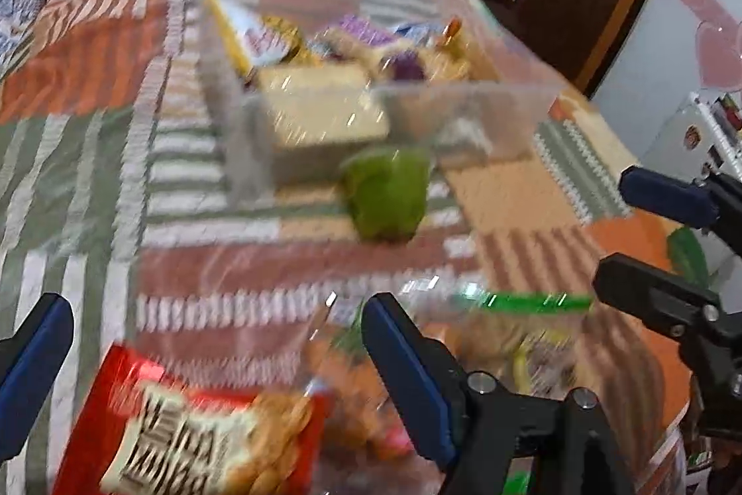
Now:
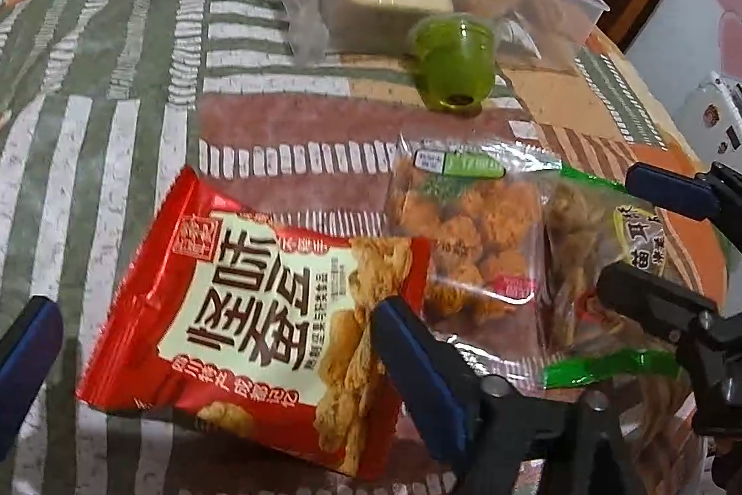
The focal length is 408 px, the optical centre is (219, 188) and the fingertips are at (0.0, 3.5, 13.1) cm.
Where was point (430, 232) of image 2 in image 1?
[337, 381]
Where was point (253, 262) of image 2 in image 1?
[164, 429]
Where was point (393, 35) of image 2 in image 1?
[329, 160]
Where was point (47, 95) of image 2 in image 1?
[7, 251]
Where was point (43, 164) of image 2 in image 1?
[8, 320]
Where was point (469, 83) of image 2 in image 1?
[400, 214]
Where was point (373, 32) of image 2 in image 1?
[307, 163]
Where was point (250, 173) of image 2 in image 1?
[181, 326]
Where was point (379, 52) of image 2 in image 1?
[314, 179]
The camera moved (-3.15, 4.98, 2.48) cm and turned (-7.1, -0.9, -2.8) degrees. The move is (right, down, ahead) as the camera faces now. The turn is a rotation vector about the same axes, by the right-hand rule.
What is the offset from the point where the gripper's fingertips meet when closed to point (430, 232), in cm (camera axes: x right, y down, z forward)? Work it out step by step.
Match in image 1: (337, 381)
Lens distortion: too large to triangulate
Depth by eye ≈ 14.1 cm
Right of the camera ≈ 8.1 cm
Down from the camera ≈ 1.7 cm
From the fingertips = (right, down, depth) - fingertips = (8.1, 1.7, 14.1) - (0.0, 3.5, 13.1) = (8.1, -1.8, 1.0) cm
Between the fingers? no
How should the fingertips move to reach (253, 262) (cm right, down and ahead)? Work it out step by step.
Match in image 1: (164, 429)
Lens distortion: too large to triangulate
Depth by eye ≈ 12.2 cm
Right of the camera = (x - centre x) * depth / focal length = (253 - 219) * 12.2 / 408 = 1.0 cm
Down from the camera = (y - centre y) * depth / focal length = (262 - 188) * 12.2 / 408 = 2.2 cm
From the fingertips = (right, down, depth) - fingertips = (1.0, 2.2, 12.2) - (0.0, 3.5, 13.1) = (1.0, -1.3, -0.9) cm
Between the fingers? maybe
